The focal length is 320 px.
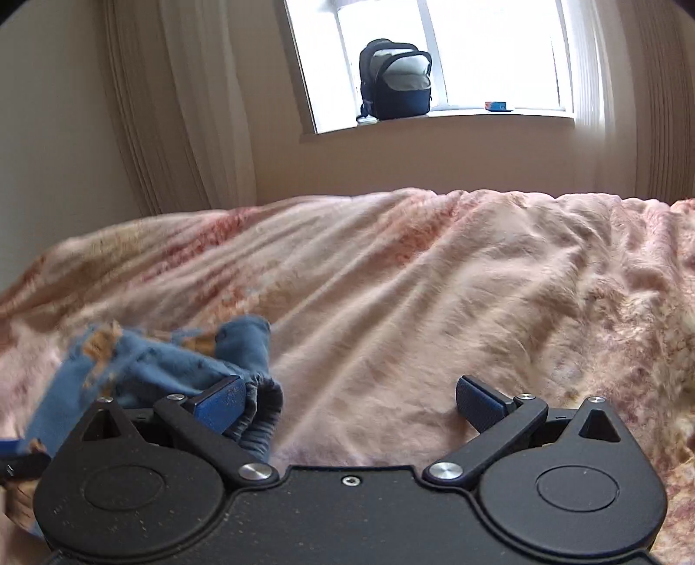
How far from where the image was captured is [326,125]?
4.869 feet

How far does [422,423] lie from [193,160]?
76.90 inches

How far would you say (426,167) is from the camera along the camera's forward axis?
4.502ft

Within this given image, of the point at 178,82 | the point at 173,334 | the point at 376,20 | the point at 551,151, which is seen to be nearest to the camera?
the point at 173,334

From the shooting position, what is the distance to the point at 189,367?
0.14 metres

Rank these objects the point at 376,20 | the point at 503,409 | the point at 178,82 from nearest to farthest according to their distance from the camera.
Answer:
the point at 503,409 → the point at 178,82 → the point at 376,20

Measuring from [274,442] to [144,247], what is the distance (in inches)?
15.70

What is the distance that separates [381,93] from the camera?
1315 mm

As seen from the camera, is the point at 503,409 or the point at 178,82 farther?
the point at 178,82

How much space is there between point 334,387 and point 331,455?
41mm

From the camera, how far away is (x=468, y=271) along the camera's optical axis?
227mm

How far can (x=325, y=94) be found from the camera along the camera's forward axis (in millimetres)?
1474

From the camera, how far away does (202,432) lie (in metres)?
0.07

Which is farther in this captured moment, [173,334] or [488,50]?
[488,50]

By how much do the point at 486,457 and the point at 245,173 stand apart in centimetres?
175.8

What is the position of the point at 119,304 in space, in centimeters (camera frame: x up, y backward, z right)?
(-0.5, -29.8, -26.1)

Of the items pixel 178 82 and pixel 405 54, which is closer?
pixel 405 54

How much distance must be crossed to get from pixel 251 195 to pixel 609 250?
5.603ft

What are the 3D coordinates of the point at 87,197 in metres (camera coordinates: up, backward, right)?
(0.641, -1.448, -1.643)

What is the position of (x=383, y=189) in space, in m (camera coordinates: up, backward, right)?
(0.527, -1.482, 0.153)

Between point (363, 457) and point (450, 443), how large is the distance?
42 mm

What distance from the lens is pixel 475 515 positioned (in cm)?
4.5

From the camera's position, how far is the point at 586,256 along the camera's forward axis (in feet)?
0.71
